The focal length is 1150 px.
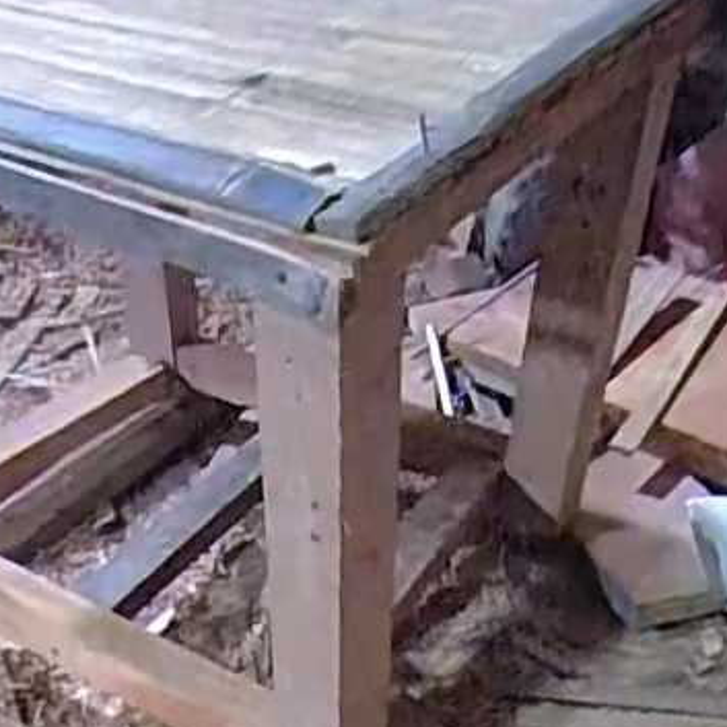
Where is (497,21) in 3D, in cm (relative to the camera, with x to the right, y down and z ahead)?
(6.4, -16.5, 59.8)

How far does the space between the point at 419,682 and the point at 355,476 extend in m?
0.29

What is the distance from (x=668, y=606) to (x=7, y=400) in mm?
593

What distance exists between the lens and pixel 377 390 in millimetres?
452

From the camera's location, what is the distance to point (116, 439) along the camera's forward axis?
2.913ft

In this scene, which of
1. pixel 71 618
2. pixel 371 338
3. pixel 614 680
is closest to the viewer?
pixel 371 338

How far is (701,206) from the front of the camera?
113.1 cm

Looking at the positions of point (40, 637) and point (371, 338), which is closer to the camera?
point (371, 338)

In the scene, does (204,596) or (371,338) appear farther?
(204,596)

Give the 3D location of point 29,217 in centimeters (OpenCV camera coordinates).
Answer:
(-35.7, -15.6, 122.7)

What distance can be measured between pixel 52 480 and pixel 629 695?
1.446 ft

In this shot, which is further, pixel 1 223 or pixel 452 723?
pixel 1 223

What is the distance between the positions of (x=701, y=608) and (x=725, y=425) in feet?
0.49

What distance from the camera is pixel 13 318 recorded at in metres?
1.13

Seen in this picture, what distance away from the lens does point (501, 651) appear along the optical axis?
740mm

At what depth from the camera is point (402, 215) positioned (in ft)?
1.35

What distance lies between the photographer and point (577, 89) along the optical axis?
1.769 feet

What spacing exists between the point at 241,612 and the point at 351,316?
0.40m

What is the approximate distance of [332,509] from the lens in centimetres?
47.5

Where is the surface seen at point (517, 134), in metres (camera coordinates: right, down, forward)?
(0.064, -0.095, 0.510)

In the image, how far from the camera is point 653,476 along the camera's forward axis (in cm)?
84.9

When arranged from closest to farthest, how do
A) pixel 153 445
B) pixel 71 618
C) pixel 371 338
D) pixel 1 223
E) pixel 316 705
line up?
pixel 371 338
pixel 316 705
pixel 71 618
pixel 153 445
pixel 1 223

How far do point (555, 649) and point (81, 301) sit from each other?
0.61 meters
